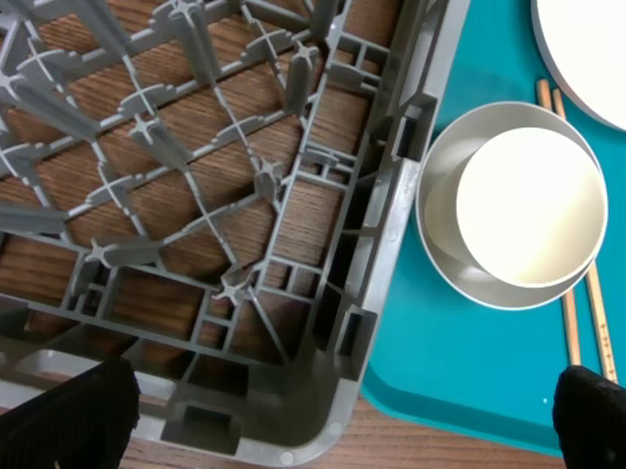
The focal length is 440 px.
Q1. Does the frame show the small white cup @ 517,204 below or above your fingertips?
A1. In the frame, the small white cup @ 517,204 is above the fingertips.

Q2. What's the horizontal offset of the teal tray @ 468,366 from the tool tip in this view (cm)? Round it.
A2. Roughly 8 cm to the right.

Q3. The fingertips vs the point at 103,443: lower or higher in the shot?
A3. In the shot, the fingertips appear higher than the point at 103,443.

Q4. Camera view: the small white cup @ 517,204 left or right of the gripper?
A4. Right, I think.

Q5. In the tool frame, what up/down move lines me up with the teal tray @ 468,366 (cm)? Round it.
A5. The gripper should go 14 cm down.

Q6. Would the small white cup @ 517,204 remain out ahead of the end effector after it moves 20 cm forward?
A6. Nope

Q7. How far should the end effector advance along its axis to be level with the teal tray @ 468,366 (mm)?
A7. The teal tray @ 468,366 is 151 mm ahead.

